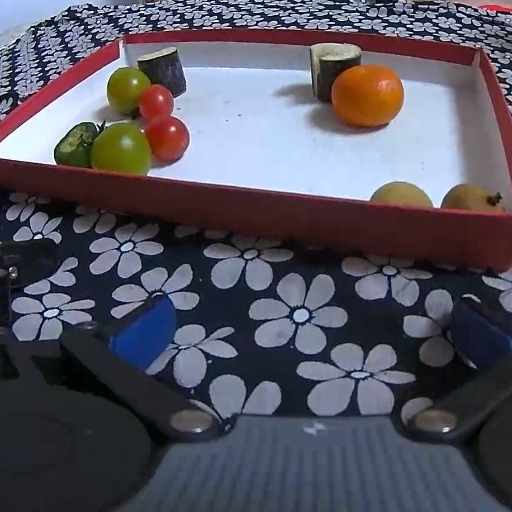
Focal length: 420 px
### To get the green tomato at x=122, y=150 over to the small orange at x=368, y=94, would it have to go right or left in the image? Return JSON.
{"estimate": "right"}

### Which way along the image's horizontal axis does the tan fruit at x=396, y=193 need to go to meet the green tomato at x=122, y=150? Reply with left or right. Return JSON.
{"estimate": "left"}

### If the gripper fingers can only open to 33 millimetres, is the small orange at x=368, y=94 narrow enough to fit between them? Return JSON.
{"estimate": false}

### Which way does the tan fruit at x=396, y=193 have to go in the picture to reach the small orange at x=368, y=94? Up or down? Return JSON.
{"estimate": "up"}

